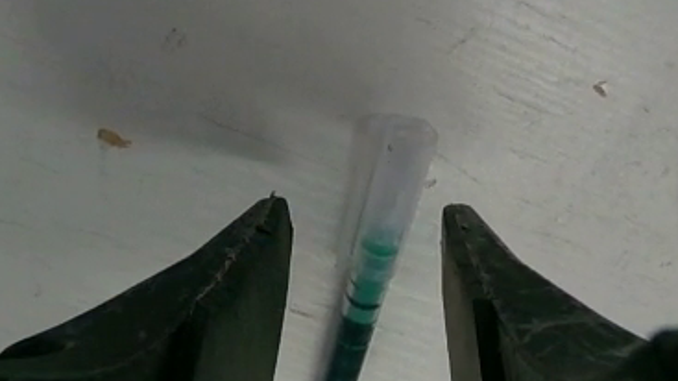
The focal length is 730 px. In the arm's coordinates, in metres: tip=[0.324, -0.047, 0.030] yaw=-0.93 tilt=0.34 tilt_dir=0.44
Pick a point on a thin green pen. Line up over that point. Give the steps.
Thin green pen: at (405, 141)
Where the gripper would land: (360, 172)
Error right in the image ~ 0.010 m
Error up in the image ~ 0.009 m
Image right, in the arm's axes = (cos(yaw), sin(yaw)) = (cos(-0.93), sin(-0.93)) = (0.598, -0.802)
Image up, in the arm's axes = (-sin(yaw), cos(yaw)) = (0.802, 0.598)
Move = error right * image right + error up * image up = 0.010 * (0.598, -0.802) + 0.009 * (0.802, 0.598) = (0.013, -0.003) m
Goal = tip + move = (0.324, -0.047) + (0.013, -0.003) = (0.337, -0.050) m
Distance to move = sqrt(0.013**2 + (-0.003)**2) = 0.013 m
Lined up to begin with (within 0.02 m)? 0.013 < 0.02, so yes
